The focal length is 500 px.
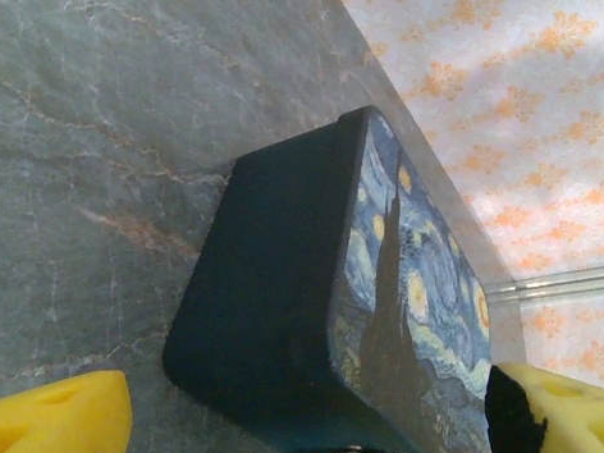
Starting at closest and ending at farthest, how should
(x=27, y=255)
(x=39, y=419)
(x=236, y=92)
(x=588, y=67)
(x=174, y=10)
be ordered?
(x=39, y=419) → (x=27, y=255) → (x=174, y=10) → (x=236, y=92) → (x=588, y=67)

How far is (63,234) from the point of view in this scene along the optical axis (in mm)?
166

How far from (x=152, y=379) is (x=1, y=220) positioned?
0.250ft

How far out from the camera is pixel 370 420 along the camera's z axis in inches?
6.83

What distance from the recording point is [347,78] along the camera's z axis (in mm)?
406

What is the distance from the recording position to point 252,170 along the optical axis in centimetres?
23.9

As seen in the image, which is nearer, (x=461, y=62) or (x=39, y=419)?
(x=39, y=419)

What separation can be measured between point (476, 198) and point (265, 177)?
0.55 meters

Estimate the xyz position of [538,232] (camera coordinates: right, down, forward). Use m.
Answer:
(0.359, 0.009, 0.762)

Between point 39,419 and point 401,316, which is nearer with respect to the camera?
point 39,419

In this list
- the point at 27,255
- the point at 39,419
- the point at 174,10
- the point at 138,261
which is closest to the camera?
the point at 39,419

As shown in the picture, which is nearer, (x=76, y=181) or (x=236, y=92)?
(x=76, y=181)

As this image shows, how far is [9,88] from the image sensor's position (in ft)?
0.53

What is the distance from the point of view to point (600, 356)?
0.79 meters

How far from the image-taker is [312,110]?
1.118ft

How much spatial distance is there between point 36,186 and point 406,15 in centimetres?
42.0

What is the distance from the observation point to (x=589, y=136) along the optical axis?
59.3 centimetres

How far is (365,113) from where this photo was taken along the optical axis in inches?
8.45

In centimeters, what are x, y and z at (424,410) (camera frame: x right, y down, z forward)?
(4.8, 7.2, 19.9)

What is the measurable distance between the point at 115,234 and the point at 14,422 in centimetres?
11.5

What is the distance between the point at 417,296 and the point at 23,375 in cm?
14.9

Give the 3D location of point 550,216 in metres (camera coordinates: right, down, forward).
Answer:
(0.363, -0.014, 0.729)

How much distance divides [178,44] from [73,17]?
0.186 feet
